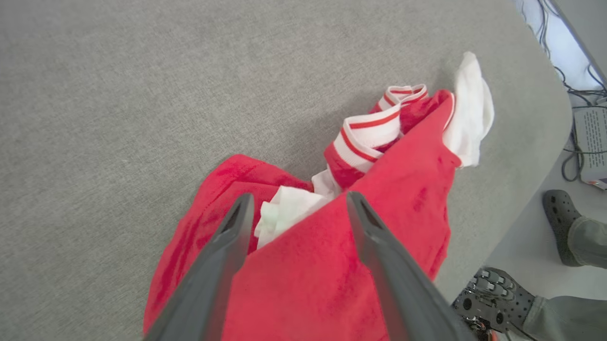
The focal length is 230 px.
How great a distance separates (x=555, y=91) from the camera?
1.128 ft

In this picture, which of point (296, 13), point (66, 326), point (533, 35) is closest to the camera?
point (66, 326)

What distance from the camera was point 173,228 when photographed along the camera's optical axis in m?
0.167

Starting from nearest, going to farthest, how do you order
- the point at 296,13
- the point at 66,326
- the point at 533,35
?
the point at 66,326 → the point at 296,13 → the point at 533,35

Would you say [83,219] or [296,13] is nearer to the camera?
[83,219]

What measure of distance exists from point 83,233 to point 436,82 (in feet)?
1.163

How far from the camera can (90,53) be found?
179 millimetres

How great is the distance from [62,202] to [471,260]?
38.1 centimetres

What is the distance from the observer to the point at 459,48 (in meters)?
0.292

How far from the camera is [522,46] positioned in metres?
0.344

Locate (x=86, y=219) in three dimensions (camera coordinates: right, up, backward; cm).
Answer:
(-15.0, -3.9, -15.5)

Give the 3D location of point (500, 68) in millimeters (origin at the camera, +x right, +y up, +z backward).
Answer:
(275, 131, -313)

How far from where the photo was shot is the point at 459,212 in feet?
0.836

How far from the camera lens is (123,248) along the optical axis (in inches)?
6.20

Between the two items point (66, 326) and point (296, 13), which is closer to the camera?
point (66, 326)

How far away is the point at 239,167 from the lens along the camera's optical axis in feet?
0.593

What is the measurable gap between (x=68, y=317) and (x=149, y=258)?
0.203ft

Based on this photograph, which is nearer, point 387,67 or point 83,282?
point 83,282

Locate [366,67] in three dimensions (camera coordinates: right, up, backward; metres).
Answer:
(0.066, 0.100, -0.240)

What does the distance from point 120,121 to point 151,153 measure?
0.111 feet

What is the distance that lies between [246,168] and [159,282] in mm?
99

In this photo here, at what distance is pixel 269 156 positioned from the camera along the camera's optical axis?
0.195m

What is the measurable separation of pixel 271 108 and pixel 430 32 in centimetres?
23.1
